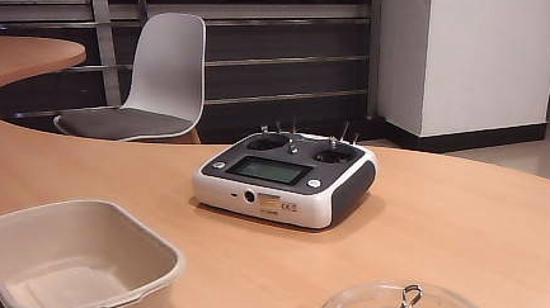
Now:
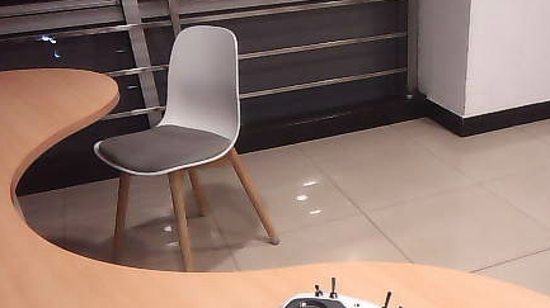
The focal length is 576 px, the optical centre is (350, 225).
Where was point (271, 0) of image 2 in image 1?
[237, 14]
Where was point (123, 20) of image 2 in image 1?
[92, 19]
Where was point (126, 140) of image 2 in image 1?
[86, 114]
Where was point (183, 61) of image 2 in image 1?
[151, 44]
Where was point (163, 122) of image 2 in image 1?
[125, 105]
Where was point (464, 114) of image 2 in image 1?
[420, 133]
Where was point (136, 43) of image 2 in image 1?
[103, 42]
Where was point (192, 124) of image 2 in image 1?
[154, 109]
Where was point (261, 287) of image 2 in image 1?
hidden
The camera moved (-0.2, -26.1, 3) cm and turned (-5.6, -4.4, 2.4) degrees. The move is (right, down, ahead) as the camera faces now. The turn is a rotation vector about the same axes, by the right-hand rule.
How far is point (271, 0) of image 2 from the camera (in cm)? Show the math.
Same point in image 1: (237, 14)
Lens distortion: small
With the camera's turn undone = (237, 14) rotated by (5.6, 4.4, -2.4) degrees = (269, -45)
Parallax in y = -45 - 0 = -45 px
Pixels from centre = -45 - 225 = -270 px
Depth = (focal length × move down - pixels from centre × move ahead) / parallax = (576 × (-26.1) - (-270) × 3) / (-45) = (-15033.6 - (-810)) / (-45) = -14223.6 / (-45) = 316.1 cm
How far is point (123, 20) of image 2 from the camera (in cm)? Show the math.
Same point in image 1: (92, 19)
Lens distortion: small
With the camera's turn undone = (92, 19) rotated by (5.6, 4.4, -2.4) degrees = (125, -29)
Parallax in y = -29 - 20 = -49 px
Pixels from centre = -29 - 225 = -254 px
Depth = (focal length × move down - pixels from centre × move ahead) / parallax = (576 × (-26.1) - (-254) × 3) / (-49) = (-15033.6 - (-762)) / (-49) = -14271.6 / (-49) = 291.3 cm
